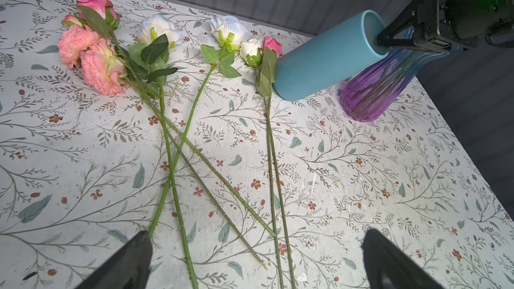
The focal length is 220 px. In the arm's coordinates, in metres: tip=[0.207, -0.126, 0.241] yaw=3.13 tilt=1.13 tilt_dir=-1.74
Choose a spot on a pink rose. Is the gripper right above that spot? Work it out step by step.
Pink rose: pixel (78, 38)
Spot straight below the gripper: (198, 276)
Gap right in the image ≈ -0.229 m
Gap up in the image ≈ 0.278 m
Image right, in the arm's axes = (cos(yaw), sin(yaw)) = (cos(3.13), sin(3.13)) = (-1.000, 0.012)
Image up, in the arm's axes = (-sin(yaw), cos(yaw)) = (-0.012, -1.000)
Move = gap right × image right + gap up × image up = -0.229 × (-1.000, 0.012) + 0.278 × (-0.012, -1.000) = (0.226, -0.281) m
Goal = tip + move = (0.207, -0.126) + (0.226, -0.281) = (0.433, -0.407) m
Distance to move = √(0.226² + (-0.281)²) = 0.361 m
Lined up (within 0.02 m)? 0.361 ≥ 0.02, so no
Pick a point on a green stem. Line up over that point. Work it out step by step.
Green stem: pixel (187, 161)
Spot straight below the gripper: (198, 276)
Gap right in the image ≈ -0.039 m
Gap up in the image ≈ 0.134 m
Image right, in the arm's axes = (cos(yaw), sin(yaw)) = (cos(3.13), sin(3.13)) = (-1.000, 0.012)
Image up, in the arm's axes = (-sin(yaw), cos(yaw)) = (-0.012, -1.000)
Move = gap right × image right + gap up × image up = -0.039 × (-1.000, 0.012) + 0.134 × (-0.012, -1.000) = (0.037, -0.134) m
Goal = tip + move = (0.207, -0.126) + (0.037, -0.134) = (0.244, -0.260) m
Distance to move = √(0.037² + (-0.134)²) = 0.139 m
Lined up before the move (within 0.02 m)? 0.139 ≥ 0.02, so no
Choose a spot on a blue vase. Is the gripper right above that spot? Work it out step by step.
Blue vase: pixel (341, 51)
Spot straight below the gripper: (198, 276)
Gap right in the image ≈ 0.168 m
Gap up in the image ≈ 0.273 m
Image right, in the arm's axes = (cos(yaw), sin(yaw)) = (cos(3.13), sin(3.13)) = (-1.000, 0.012)
Image up, in the arm's axes = (-sin(yaw), cos(yaw)) = (-0.012, -1.000)
Move = gap right × image right + gap up × image up = 0.168 × (-1.000, 0.012) + 0.273 × (-0.012, -1.000) = (-0.171, -0.271) m
Goal = tip + move = (0.207, -0.126) + (-0.171, -0.271) = (0.036, -0.397) m
Distance to move = √((-0.171)² + (-0.271)²) = 0.320 m
Lined up (within 0.02 m)? 0.320 ≥ 0.02, so no
